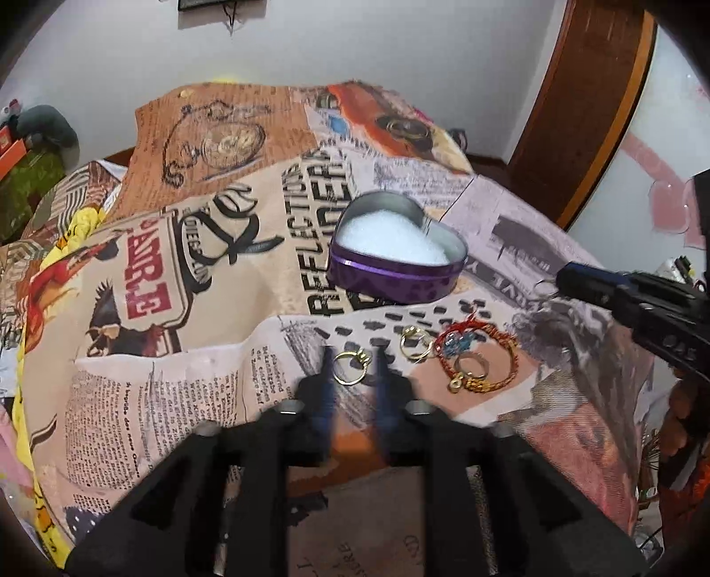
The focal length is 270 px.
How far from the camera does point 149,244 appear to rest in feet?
0.618

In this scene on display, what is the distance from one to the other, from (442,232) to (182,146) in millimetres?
484

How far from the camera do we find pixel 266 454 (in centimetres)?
5.8

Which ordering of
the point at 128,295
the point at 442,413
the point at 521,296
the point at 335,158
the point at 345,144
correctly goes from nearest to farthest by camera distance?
the point at 442,413 < the point at 128,295 < the point at 521,296 < the point at 335,158 < the point at 345,144

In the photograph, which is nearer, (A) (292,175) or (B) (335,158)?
(A) (292,175)

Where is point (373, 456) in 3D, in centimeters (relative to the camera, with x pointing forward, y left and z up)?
(10.6, -0.8, -7.7)

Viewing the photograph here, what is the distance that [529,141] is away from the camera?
5.044 feet

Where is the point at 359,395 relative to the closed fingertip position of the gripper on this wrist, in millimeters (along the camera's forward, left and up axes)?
(1, -2, -21)

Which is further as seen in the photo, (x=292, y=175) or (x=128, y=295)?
(x=292, y=175)

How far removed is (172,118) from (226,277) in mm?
480

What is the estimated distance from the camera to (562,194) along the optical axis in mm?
1416

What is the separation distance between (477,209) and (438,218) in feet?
0.213

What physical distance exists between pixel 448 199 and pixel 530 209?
0.136m

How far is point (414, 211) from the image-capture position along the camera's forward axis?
0.223 meters

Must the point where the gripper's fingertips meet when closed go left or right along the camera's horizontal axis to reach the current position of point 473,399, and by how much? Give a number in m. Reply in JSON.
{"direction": "right", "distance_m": 0.064}

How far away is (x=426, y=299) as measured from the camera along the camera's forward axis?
0.189m

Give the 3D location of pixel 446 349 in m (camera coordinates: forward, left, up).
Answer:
(0.159, -0.056, -0.039)

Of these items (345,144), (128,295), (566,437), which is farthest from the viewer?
(345,144)

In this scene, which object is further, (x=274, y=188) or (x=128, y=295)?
(x=274, y=188)

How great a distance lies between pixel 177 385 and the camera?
12.7 cm

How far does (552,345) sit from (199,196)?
0.473 m

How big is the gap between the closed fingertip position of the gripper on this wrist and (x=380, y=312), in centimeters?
5.2

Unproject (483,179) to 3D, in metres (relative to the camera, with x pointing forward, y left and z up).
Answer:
(0.348, -0.187, 0.156)

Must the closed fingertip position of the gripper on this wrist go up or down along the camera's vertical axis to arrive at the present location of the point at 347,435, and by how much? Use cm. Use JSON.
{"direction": "down", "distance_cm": 3.4}

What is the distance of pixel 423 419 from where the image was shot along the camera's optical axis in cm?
7.6

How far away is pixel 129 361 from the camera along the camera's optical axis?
0.411 feet

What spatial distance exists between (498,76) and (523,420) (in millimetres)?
2042
